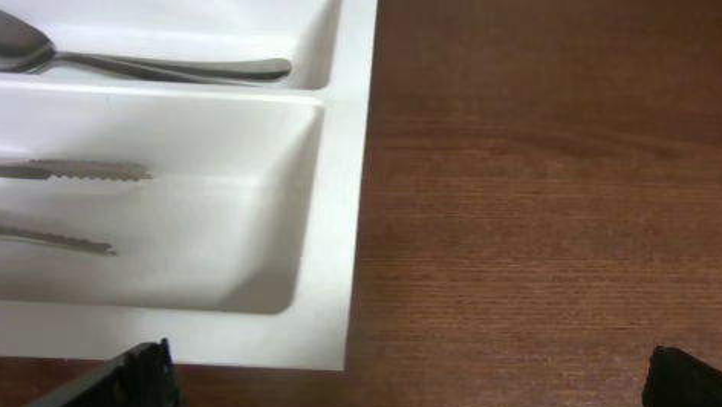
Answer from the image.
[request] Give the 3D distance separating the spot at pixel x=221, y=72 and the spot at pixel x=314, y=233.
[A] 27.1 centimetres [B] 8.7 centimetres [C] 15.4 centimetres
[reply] C
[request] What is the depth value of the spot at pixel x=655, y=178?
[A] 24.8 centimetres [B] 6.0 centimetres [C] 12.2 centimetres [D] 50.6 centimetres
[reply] A
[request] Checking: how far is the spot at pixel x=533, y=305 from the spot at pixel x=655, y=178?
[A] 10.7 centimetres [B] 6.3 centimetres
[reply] A
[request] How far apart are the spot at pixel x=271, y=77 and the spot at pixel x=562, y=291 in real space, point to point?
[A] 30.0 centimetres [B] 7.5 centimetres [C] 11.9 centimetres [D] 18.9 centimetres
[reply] D
